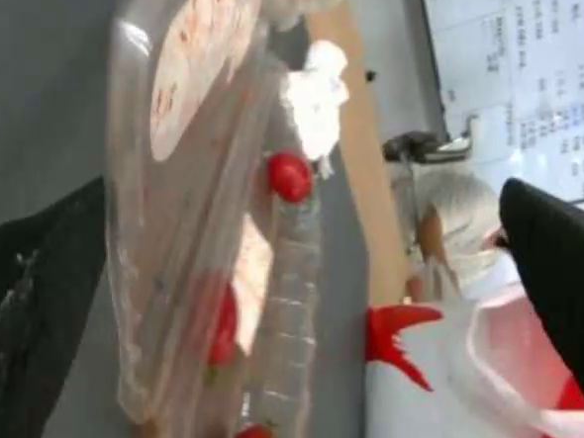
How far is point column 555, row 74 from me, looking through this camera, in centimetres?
286.5cm.
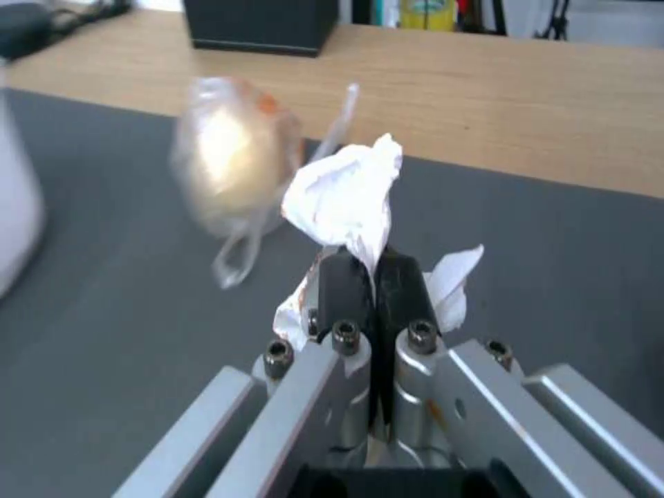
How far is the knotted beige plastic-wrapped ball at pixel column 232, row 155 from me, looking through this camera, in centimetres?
23.5cm.
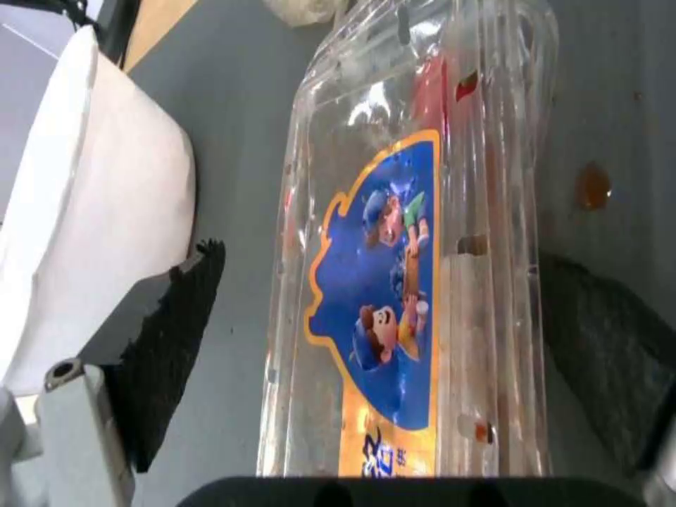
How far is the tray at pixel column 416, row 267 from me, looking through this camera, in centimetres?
10.6cm.
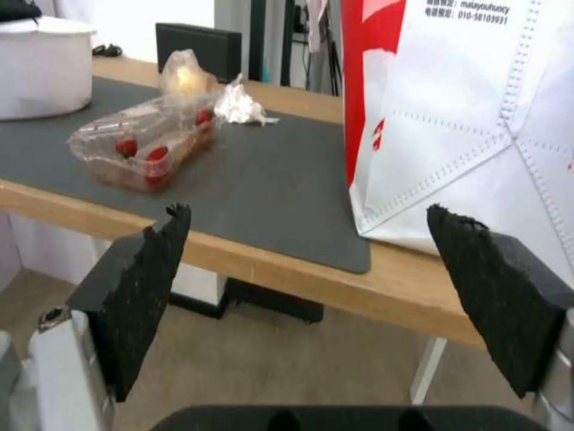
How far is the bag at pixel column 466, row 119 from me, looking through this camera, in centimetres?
23.5cm.
